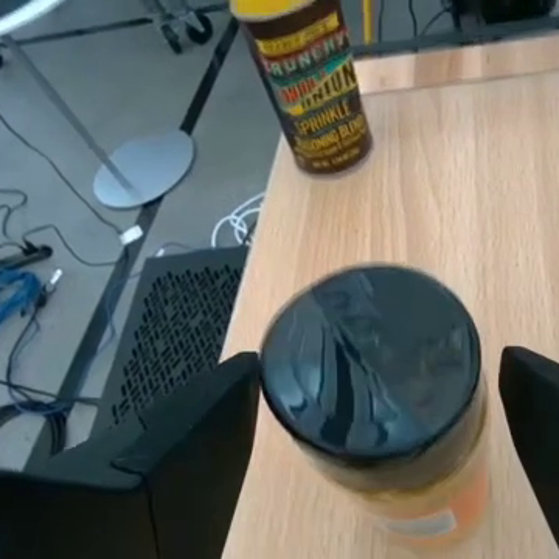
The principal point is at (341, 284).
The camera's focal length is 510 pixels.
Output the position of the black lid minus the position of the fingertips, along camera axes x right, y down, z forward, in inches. -0.2, -0.3, -0.5
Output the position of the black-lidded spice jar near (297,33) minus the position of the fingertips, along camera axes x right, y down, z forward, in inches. -1.2, -5.2, 4.6
